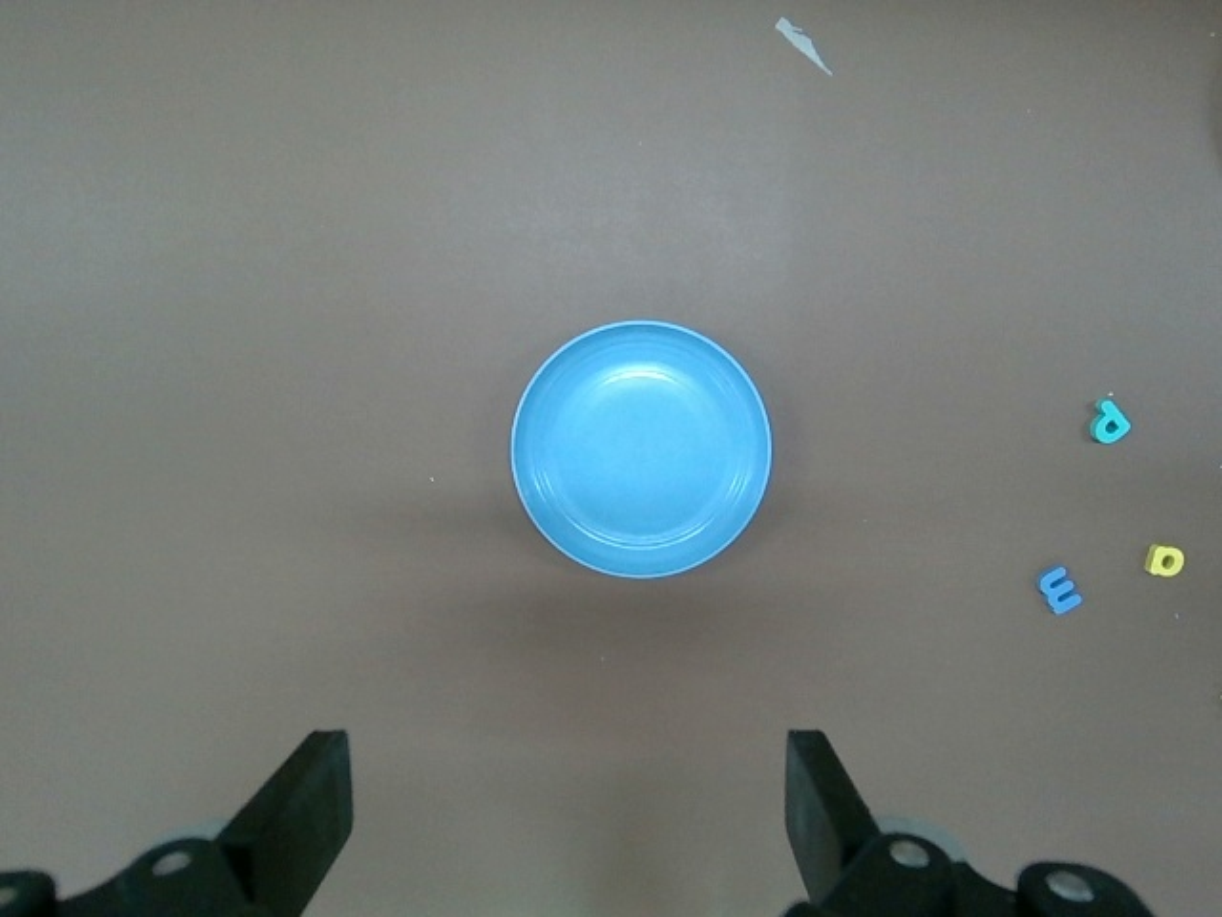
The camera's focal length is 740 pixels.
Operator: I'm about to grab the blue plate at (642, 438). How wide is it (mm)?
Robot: approximately 196 millimetres
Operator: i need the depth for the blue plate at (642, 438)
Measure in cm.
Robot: approximately 57.7 centimetres
